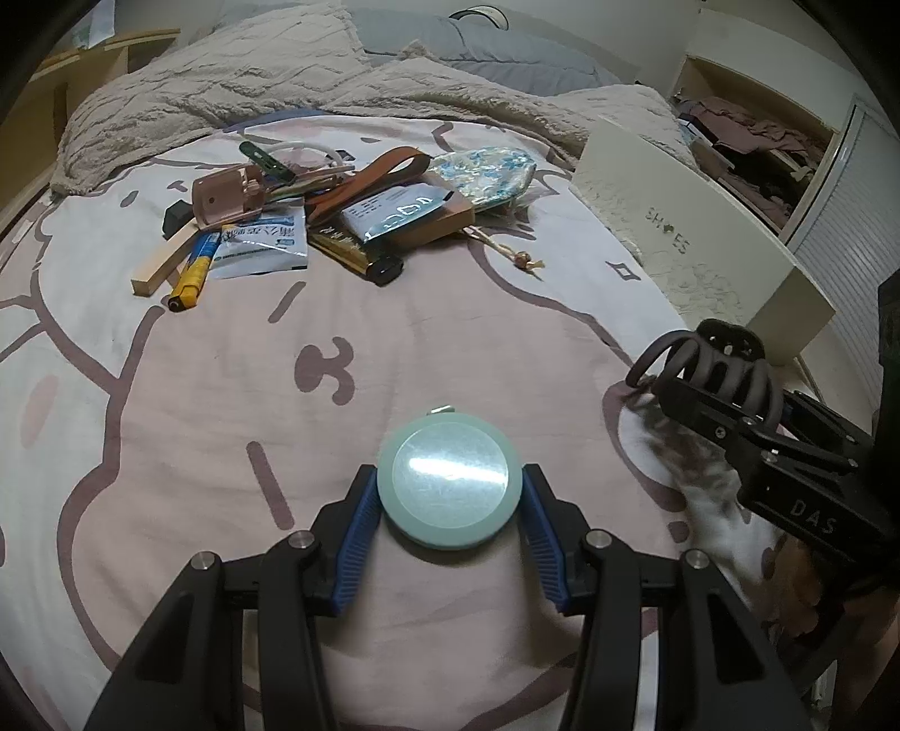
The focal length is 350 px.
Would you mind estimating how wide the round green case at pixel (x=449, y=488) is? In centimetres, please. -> Close to 5 cm.
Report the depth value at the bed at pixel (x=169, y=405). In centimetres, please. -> It's 12 cm away.
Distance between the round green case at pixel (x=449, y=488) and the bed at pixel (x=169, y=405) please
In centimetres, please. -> It's about 13 cm.
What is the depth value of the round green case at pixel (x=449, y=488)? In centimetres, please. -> 11 cm or so.
